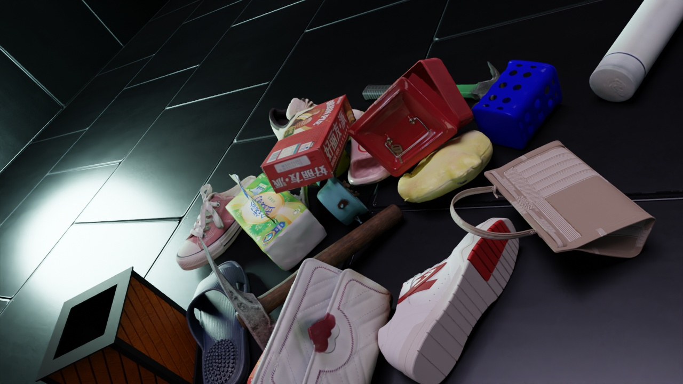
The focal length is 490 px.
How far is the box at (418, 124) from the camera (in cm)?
81.1
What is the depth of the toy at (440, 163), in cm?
77.9
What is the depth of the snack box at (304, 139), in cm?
88.6
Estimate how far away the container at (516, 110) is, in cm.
78.3
